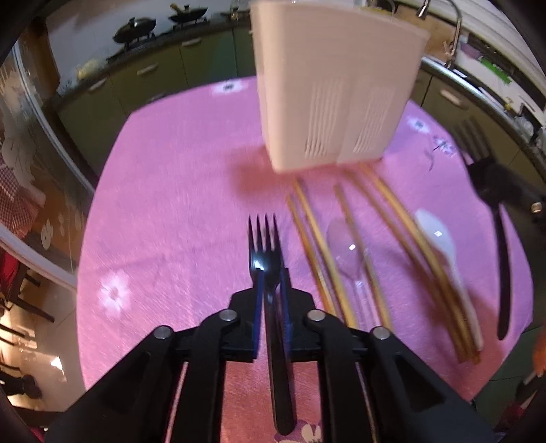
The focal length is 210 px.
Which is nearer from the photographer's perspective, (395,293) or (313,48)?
(313,48)

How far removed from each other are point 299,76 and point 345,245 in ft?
0.439

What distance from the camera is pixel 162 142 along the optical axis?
246 mm

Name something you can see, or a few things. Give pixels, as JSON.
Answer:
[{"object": "black fork", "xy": [267, 245]}]

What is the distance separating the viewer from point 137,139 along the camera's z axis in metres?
0.259

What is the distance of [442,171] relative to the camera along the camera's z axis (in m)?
0.211

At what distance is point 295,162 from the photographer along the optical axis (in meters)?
0.194

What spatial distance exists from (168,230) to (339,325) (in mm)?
160

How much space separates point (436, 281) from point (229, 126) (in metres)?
0.295

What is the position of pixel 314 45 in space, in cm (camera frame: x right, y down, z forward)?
(2.8, -11.4, 9.6)

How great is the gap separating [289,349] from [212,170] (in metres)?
0.189

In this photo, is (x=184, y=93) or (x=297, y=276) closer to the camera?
(x=297, y=276)

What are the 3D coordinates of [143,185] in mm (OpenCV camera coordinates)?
(-145, -44, 205)

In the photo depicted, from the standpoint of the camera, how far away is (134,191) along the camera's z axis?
7.91 inches

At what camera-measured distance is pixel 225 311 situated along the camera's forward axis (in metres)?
0.084

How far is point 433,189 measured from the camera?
19.4 centimetres

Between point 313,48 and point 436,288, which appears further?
point 436,288

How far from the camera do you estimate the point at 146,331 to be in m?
0.127
